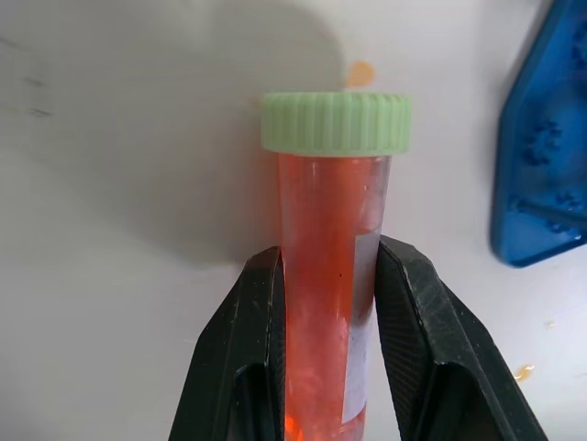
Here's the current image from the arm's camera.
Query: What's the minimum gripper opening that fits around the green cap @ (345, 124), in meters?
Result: 0.012
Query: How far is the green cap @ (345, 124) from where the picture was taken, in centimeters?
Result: 7.1
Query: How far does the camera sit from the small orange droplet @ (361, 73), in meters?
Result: 0.094
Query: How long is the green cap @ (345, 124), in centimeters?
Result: 3.1
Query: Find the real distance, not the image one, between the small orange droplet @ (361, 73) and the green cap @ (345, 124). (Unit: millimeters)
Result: 31
